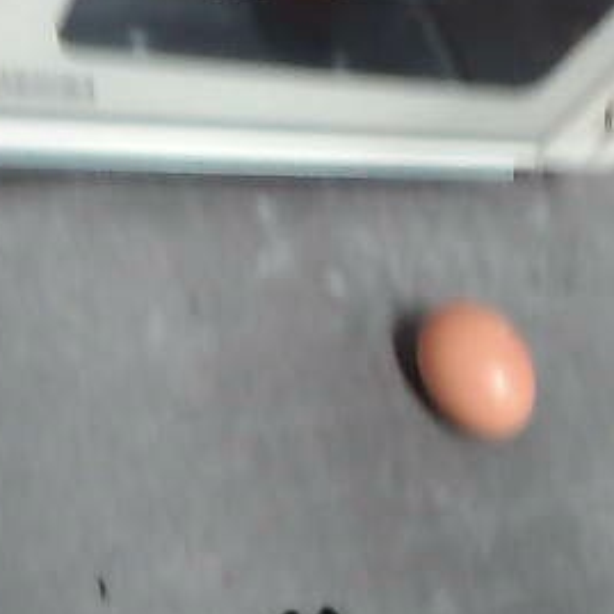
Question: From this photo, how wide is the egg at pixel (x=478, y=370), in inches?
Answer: 2.0 in

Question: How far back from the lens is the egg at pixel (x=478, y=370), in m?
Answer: 0.423 m

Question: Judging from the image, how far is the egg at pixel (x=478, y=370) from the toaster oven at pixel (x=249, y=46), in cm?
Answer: 15.6 cm

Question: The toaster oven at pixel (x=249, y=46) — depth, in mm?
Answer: 362 mm

